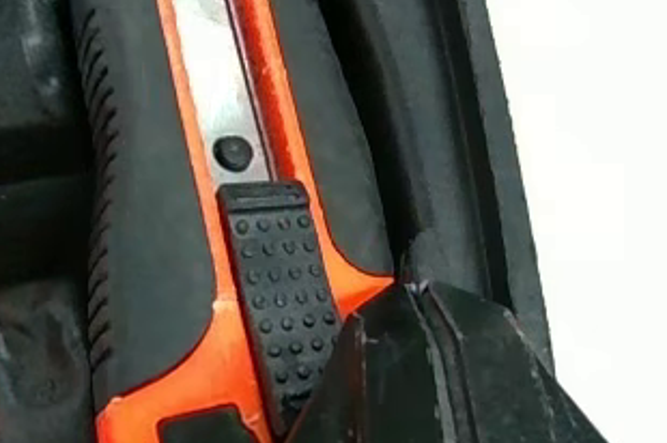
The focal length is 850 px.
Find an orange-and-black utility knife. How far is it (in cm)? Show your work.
Position in the image: (242, 235)
Edge pixels: (96, 228), (379, 207)
Apparent span = sqrt((379 - 96)^2 + (228 - 207)^2) = 284 px
Physical span: about 3.4 cm
Distance from the camera = focal length * physical span / apparent span = 850 * 3.4 / 284 = 10.2 cm
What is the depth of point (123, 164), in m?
0.100
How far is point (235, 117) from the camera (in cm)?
10.9
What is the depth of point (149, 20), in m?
0.107
